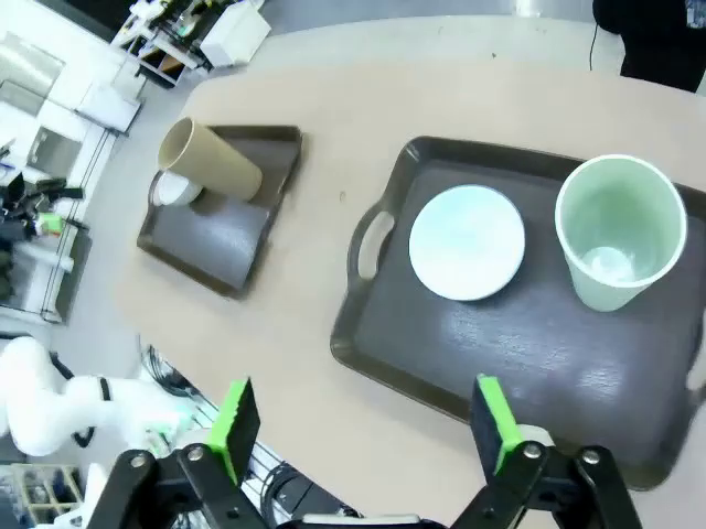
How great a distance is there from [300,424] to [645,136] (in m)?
0.528

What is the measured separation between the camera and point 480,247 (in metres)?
0.350

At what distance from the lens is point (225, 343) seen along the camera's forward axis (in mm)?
564

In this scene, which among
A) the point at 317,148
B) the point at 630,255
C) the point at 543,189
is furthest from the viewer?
the point at 317,148

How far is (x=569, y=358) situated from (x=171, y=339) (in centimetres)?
60.2

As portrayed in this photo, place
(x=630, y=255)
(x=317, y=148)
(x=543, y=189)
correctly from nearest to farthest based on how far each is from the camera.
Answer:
1. (x=630, y=255)
2. (x=543, y=189)
3. (x=317, y=148)

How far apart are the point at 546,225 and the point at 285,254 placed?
337mm

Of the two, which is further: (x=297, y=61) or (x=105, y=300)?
(x=105, y=300)

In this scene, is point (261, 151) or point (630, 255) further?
point (261, 151)

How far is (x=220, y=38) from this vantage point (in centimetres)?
211.4

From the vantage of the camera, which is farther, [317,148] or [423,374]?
[317,148]

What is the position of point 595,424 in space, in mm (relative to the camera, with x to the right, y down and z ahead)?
(220, 141, 307)

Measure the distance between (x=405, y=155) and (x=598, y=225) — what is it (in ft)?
0.776

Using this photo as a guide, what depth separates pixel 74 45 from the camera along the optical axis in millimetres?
2730

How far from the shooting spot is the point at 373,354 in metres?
0.437

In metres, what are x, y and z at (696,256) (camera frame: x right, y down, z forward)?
(0.326, -0.016, 0.287)

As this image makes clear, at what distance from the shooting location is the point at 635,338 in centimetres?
30.5

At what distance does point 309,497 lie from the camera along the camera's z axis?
1.909ft

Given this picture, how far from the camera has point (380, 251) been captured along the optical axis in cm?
46.2

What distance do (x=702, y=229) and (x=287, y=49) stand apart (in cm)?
236.7

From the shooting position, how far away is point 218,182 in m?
0.555

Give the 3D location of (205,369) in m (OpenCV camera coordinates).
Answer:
(-0.236, 0.150, 0.576)

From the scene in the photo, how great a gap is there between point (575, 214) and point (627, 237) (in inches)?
3.40
